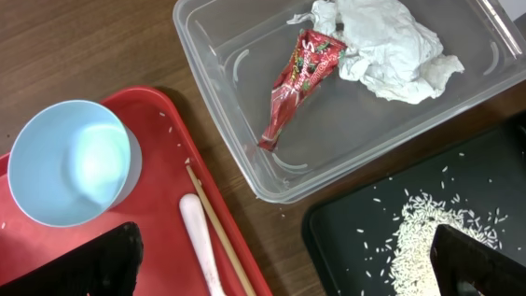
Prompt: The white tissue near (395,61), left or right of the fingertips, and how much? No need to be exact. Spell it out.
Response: Ten centimetres to the right.

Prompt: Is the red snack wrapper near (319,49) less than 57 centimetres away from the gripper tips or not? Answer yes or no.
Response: Yes.

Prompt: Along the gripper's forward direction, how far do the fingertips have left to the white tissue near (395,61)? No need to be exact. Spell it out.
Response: Twenty centimetres.

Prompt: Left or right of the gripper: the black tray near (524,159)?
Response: Right.

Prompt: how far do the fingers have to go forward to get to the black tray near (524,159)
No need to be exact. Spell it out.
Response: Twenty centimetres.

